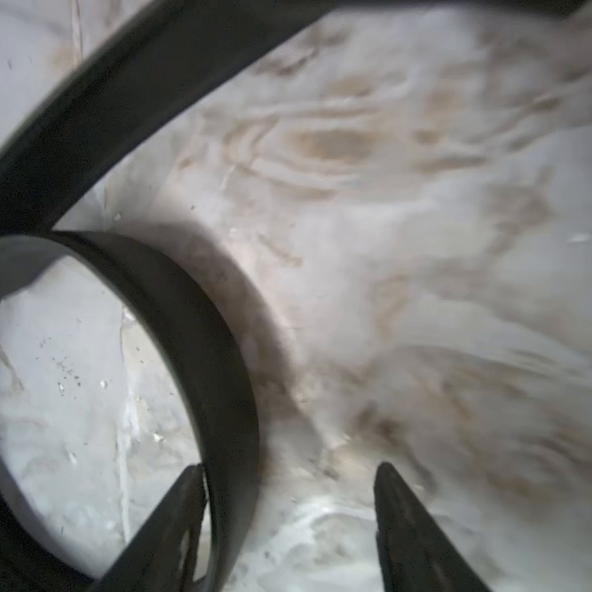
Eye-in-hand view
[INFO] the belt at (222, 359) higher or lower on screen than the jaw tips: Higher
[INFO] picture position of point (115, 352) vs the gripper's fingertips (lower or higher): Higher
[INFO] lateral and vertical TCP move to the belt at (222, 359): Left by 24mm, then up by 17mm
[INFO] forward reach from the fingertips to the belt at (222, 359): 32mm
